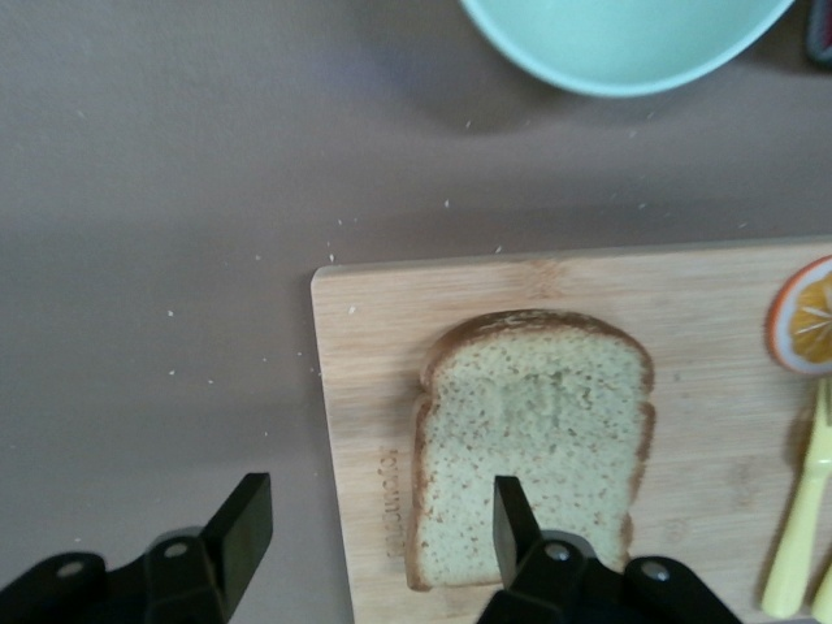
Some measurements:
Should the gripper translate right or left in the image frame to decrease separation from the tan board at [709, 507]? right
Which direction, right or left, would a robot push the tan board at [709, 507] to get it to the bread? left
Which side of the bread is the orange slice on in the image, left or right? right
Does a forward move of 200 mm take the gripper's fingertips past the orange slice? Yes
